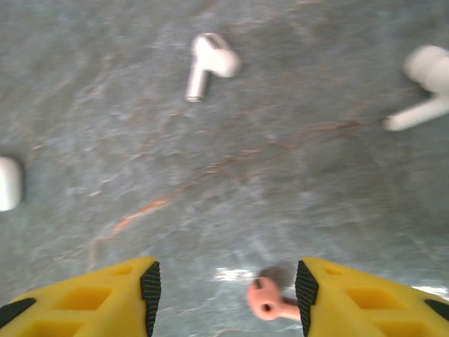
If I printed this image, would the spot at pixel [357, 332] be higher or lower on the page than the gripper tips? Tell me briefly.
In the image, the spot at pixel [357, 332] appears lower than the gripper tips.

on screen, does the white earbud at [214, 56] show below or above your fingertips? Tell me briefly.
In the shot, the white earbud at [214, 56] is above the fingertips.

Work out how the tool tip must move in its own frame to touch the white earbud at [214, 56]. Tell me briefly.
0.6 cm to the left, 6.3 cm up and 6.8 cm forward, relative to the hand.

